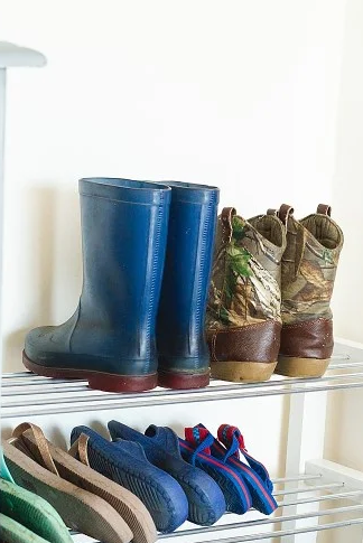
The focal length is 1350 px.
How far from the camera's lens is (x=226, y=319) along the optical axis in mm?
2143

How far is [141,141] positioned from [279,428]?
0.62m

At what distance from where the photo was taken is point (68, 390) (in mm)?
2053

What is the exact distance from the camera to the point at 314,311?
220 centimetres

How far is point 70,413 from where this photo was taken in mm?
2224

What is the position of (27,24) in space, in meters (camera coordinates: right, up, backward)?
(-0.25, 0.39, -2.21)

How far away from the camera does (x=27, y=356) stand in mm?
2145

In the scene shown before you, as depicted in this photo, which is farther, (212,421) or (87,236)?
(212,421)

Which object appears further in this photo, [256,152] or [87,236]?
[256,152]

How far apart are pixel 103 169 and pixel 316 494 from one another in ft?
2.35

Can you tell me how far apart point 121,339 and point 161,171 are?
448 millimetres

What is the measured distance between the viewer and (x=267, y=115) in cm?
248

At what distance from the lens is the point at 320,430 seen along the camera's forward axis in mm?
2554

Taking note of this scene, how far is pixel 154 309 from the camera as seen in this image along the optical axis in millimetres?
2049

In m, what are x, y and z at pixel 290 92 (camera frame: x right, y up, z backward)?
(0.20, 0.32, -2.50)

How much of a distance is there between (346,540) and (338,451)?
0.17 m

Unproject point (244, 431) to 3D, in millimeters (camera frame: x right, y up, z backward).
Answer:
(119, -301, -2516)

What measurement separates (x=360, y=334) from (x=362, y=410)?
144 mm

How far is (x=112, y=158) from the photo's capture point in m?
2.32

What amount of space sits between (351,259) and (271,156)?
254 millimetres
